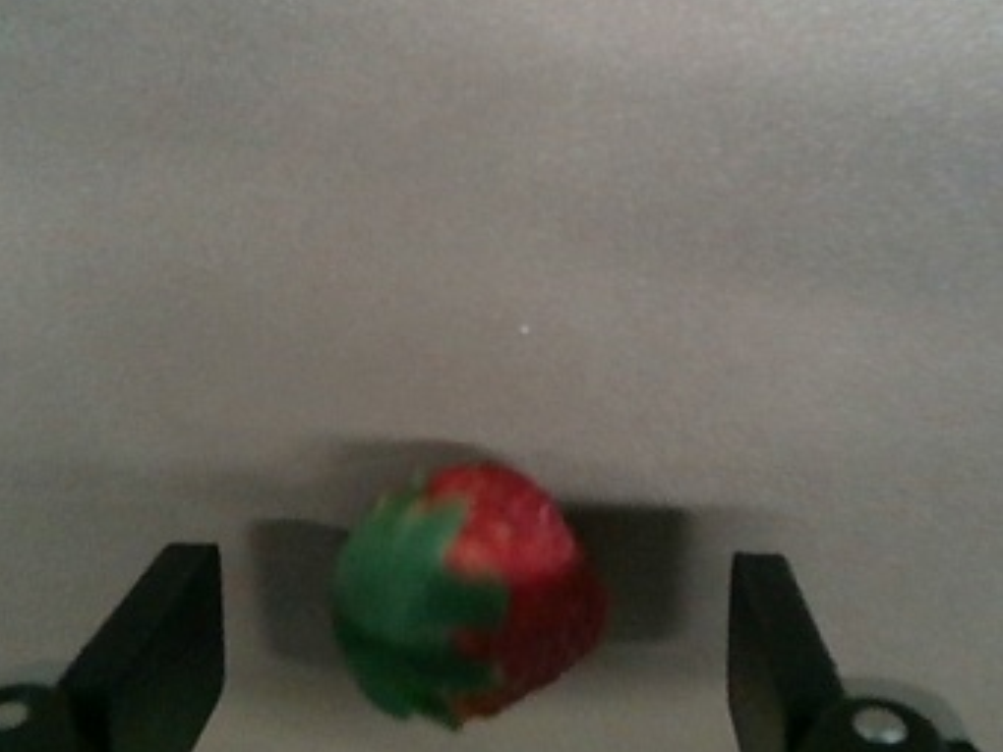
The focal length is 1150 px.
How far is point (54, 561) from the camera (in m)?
0.158
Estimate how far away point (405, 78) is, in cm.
14.6
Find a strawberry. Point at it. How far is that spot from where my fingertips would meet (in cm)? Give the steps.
Where the fingertips would meet: pixel (474, 639), depth ~ 16.4 cm
Strawberry: pixel (467, 591), depth ~ 13.9 cm
Forward = object depth - fingertip depth = 13.9 - 16.4 = -2.5 cm
Right of the fingertips ~ 0.1 cm
Down from the fingertips ~ -1.6 cm
Distance = sqrt(forward**2 + right**2 + down**2) = sqrt((-2.5)**2 + 0.1**2 + (-1.6)**2) = 3.0 cm
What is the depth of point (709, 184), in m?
0.150
